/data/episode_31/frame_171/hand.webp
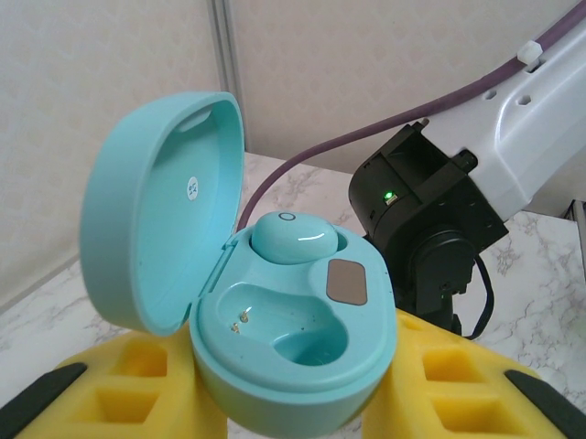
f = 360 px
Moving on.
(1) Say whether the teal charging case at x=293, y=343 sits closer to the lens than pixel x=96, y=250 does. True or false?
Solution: false
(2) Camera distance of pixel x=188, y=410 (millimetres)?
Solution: 55
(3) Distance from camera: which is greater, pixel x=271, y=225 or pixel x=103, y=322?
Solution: pixel x=103, y=322
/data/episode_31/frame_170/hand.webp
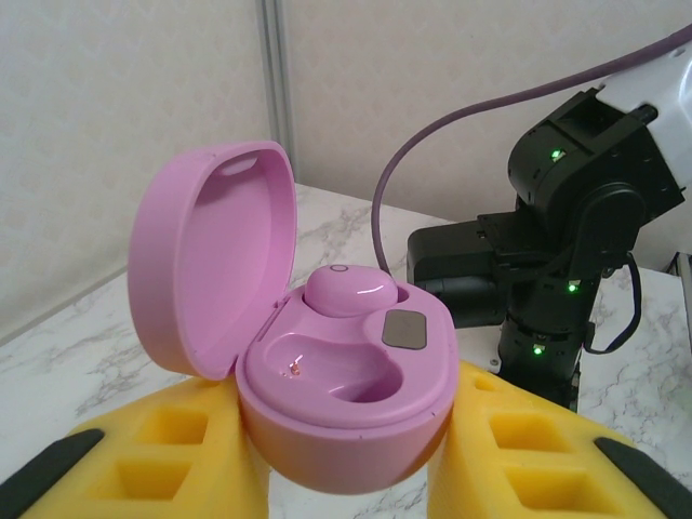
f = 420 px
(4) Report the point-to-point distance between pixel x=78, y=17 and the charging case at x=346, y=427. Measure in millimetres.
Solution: 624
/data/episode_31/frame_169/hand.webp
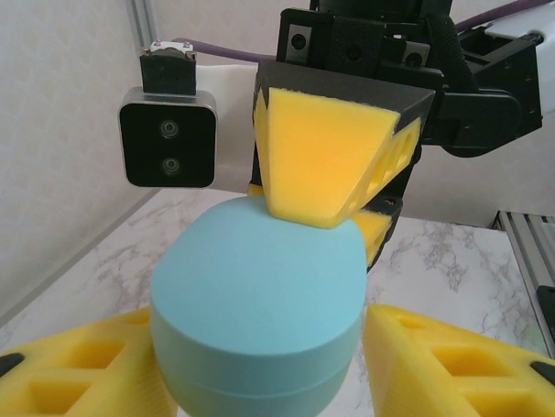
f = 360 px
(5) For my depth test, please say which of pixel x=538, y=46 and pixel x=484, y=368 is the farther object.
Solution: pixel x=538, y=46
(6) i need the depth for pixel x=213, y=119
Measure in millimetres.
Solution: 156
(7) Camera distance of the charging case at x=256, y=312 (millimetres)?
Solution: 58
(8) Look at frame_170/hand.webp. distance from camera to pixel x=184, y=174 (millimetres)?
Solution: 60
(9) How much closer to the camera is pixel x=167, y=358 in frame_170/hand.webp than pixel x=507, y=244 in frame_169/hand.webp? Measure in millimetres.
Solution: 552
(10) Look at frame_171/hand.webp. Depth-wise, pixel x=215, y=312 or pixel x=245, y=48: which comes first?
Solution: pixel x=215, y=312
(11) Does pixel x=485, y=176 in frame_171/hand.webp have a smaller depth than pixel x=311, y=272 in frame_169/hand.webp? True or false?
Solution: false
